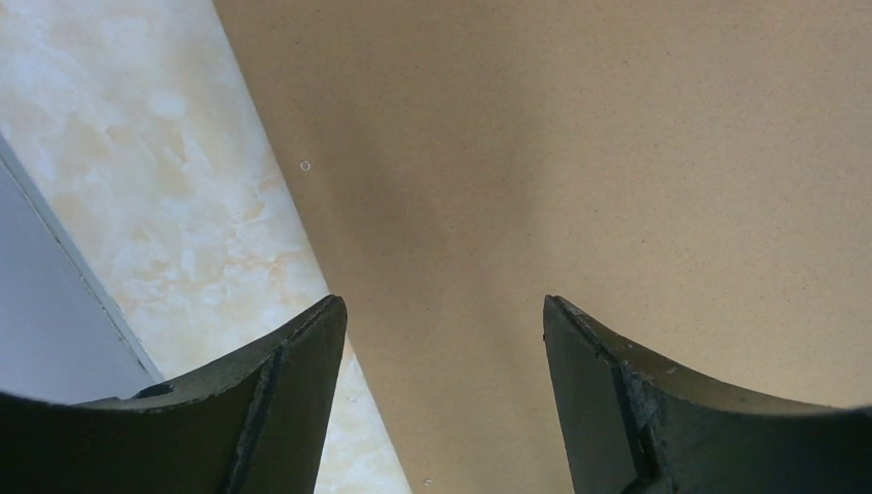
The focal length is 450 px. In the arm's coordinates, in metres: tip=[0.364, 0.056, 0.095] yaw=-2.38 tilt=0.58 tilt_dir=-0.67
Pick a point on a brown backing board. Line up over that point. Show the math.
Brown backing board: at (604, 153)
Spot straight below the gripper: (457, 242)
Error right in the picture ≈ 0.066 m
Error up in the picture ≈ 0.045 m
Picture right, in the arm's axes = (cos(yaw), sin(yaw)) = (cos(-2.38), sin(-2.38)) = (-0.724, -0.690)
Picture up, in the arm's axes = (-sin(yaw), cos(yaw)) = (0.690, -0.724)
Move = error right × picture right + error up × picture up = 0.066 × (-0.724, -0.690) + 0.045 × (0.690, -0.724) = (-0.017, -0.078) m
New position = tip + move = (0.364, 0.056) + (-0.017, -0.078) = (0.347, -0.022) m
Length of the move = √((-0.017)² + (-0.078)²) = 0.080 m
Lined up before the move (within 0.02 m)? 0.080 ≥ 0.02, so no
